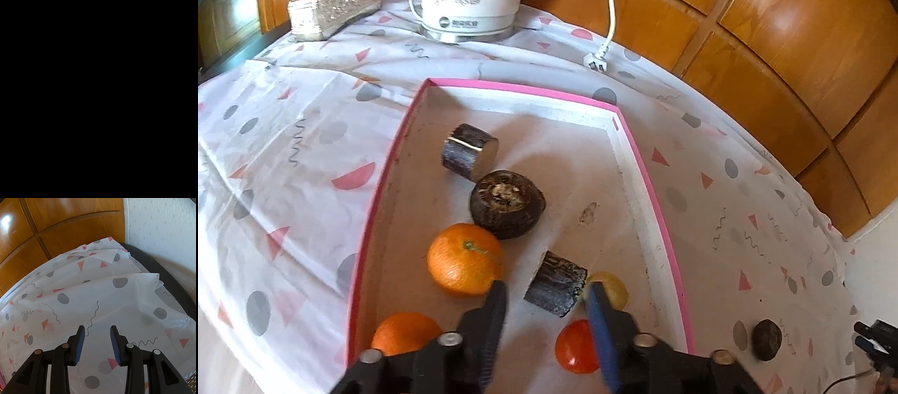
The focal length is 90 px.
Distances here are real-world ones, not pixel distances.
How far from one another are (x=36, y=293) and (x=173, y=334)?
414 millimetres

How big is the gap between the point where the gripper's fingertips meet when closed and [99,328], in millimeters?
69

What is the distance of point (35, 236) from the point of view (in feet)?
0.799

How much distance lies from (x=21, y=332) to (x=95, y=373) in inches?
10.22

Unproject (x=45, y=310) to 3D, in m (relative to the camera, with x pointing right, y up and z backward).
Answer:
(-0.152, -0.038, -0.238)

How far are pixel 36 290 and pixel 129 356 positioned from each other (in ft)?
1.061

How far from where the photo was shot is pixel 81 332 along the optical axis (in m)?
0.097

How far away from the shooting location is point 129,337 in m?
0.170

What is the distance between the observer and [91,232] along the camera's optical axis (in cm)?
34.0

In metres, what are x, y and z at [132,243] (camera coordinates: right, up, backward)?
(0.181, 0.279, -0.413)

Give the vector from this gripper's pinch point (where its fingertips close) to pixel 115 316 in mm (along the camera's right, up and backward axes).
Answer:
(39, 1, -74)

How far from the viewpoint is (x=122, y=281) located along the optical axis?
182 millimetres

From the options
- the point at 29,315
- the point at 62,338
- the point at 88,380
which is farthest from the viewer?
the point at 29,315

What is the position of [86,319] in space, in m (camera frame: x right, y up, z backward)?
(-0.026, -0.053, -0.206)

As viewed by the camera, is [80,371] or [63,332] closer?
[80,371]

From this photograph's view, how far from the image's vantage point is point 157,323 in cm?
17.2

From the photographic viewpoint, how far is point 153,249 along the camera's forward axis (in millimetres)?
304

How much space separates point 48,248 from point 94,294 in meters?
0.303

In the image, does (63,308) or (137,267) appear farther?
(137,267)

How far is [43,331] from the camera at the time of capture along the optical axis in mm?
203

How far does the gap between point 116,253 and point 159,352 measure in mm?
309

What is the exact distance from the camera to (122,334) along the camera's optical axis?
17.7cm

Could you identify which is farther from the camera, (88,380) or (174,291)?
(174,291)

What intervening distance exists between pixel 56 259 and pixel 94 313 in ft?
0.977

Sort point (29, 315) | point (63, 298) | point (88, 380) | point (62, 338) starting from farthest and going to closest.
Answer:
point (29, 315) > point (63, 298) > point (62, 338) > point (88, 380)

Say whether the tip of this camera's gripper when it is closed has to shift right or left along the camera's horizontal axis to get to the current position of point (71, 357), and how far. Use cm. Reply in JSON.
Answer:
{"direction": "left", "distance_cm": 2.2}

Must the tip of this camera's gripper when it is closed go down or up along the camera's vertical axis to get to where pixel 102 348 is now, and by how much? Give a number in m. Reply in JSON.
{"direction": "down", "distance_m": 0.060}
